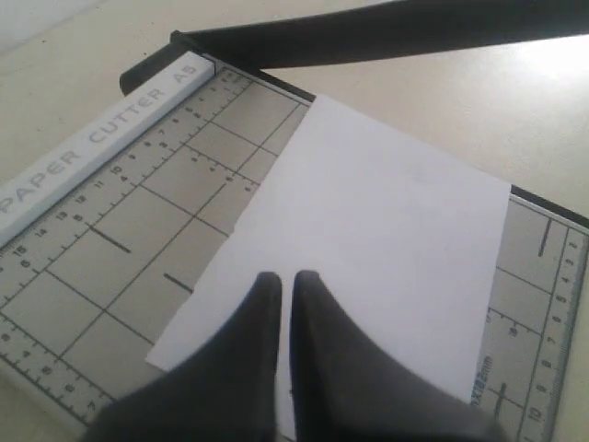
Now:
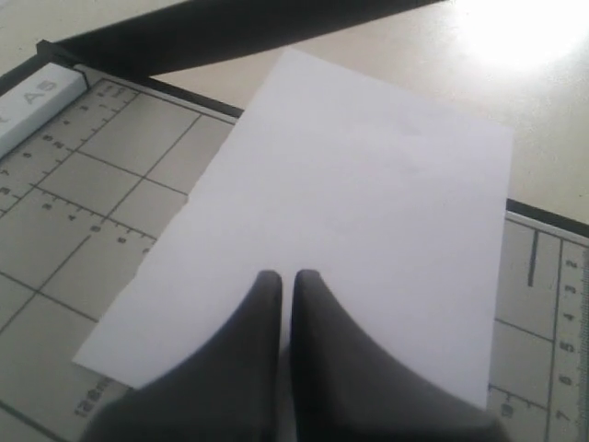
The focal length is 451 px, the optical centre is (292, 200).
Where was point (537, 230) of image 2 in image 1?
[550, 219]
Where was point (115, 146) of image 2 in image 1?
[237, 121]
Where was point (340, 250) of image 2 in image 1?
[402, 215]
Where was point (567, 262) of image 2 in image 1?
[569, 244]
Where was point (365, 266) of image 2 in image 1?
[420, 228]
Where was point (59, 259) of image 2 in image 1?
[205, 196]
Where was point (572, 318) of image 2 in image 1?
[567, 281]
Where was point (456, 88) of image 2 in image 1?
[498, 102]
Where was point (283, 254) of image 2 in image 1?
[361, 213]
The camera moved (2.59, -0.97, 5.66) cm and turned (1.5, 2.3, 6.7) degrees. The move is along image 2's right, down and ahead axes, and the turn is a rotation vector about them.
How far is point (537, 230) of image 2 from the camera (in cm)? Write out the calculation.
In image 1: (550, 219)
Lens distortion: small
With the camera's turn undone = (550, 219) rotated by (-1.5, -2.3, -6.7) degrees = (528, 202)
Parallax in y = 202 - 230 = -28 px
Pixels from centre = 202 - 200 = 2 px
Depth = (focal length * move down - pixels from centre * move ahead) / parallax = (451 * (-0.97) - 2 * 5.66) / (-28) = (-437.47 - 11.32) / (-28) = -448.79 / (-28) = 16.0 cm
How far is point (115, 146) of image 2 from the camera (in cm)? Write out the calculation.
In image 1: (237, 121)
Lens distortion: small
With the camera's turn undone = (237, 121) rotated by (-1.5, -2.3, -6.7) degrees = (211, 141)
Parallax in x = 211 - 115 = 96 px
Pixels from centre = 211 - 292 = -81 px
Depth = (focal length * move right - pixels from centre * move ahead) / parallax = (451 * 2.59 - (-81) * 5.66) / 96 = (1168.09 - (-458.46)) / 96 = 1626.55 / 96 = 16.9 cm
